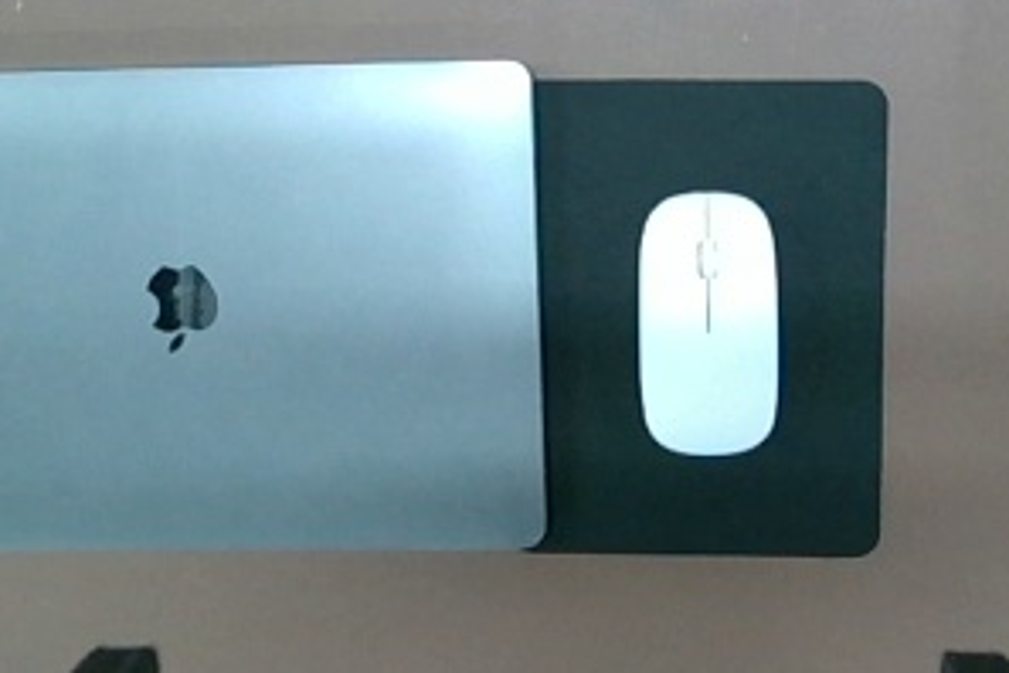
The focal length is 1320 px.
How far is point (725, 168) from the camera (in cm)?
56.0
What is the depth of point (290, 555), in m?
0.59
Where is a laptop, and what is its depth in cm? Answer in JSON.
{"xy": [185, 307], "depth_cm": 56.2}
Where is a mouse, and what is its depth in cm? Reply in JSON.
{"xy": [704, 239], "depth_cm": 56.2}
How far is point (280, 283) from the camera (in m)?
0.56
